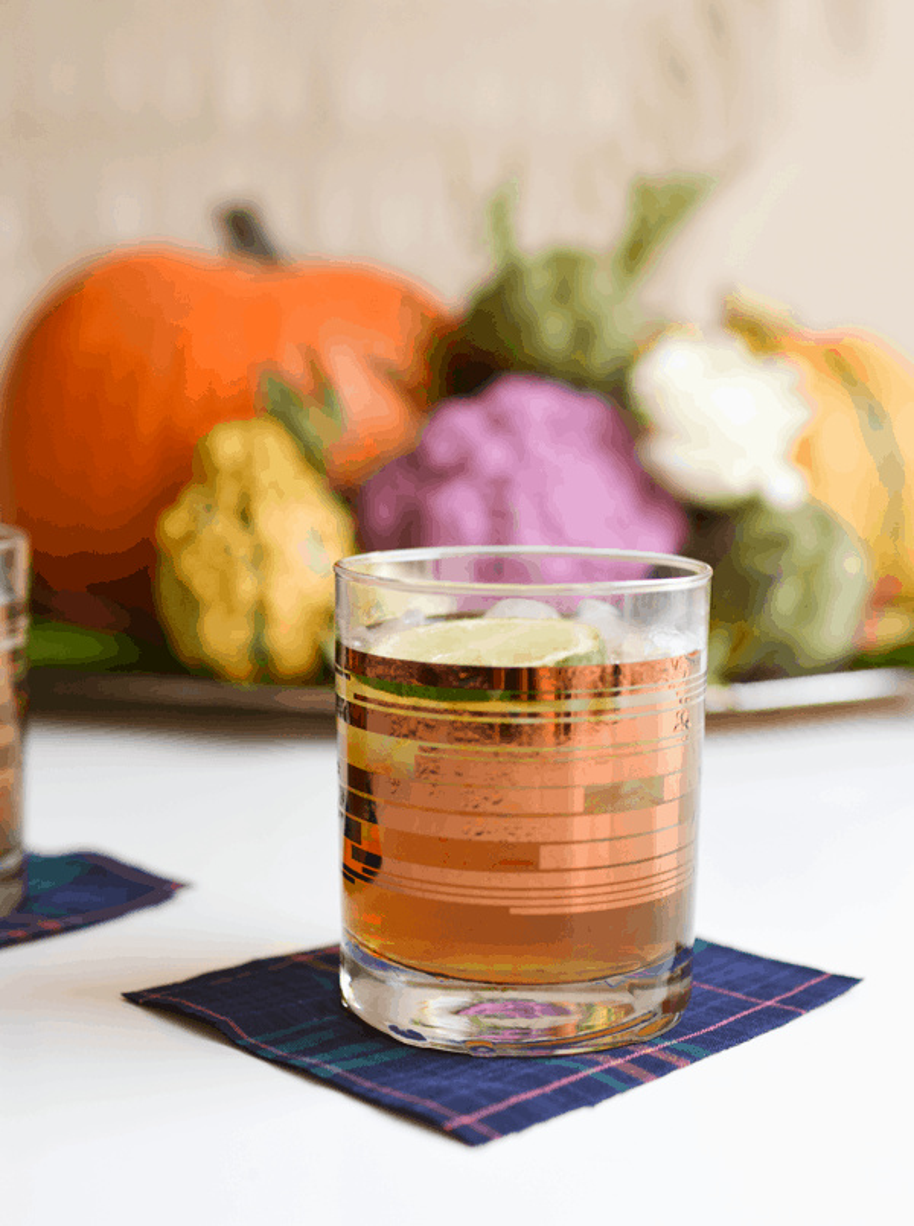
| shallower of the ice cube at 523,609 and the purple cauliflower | the ice cube |
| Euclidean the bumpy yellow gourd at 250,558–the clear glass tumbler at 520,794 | 387 millimeters |
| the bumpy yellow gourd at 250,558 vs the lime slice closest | the lime slice |
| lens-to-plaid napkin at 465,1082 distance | 419 millimeters |
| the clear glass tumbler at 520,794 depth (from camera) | 424 millimeters |
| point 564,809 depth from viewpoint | 425 millimeters |
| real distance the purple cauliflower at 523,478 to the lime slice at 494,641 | 380 millimeters |
